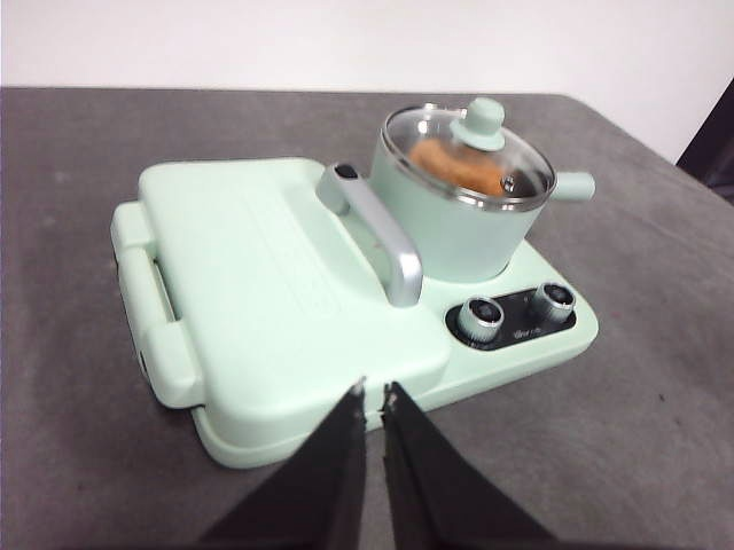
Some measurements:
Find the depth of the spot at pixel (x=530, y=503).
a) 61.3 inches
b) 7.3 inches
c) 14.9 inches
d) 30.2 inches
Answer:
c)
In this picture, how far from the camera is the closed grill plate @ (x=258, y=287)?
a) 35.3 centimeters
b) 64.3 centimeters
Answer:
a)
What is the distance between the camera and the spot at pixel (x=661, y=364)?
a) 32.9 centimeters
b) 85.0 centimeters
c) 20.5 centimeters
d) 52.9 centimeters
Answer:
d)
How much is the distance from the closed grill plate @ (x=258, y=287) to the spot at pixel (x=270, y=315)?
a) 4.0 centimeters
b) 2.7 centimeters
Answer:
b)
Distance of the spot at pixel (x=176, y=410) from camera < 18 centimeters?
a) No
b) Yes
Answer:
a)
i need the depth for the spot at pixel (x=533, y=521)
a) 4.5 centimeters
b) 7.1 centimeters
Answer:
b)
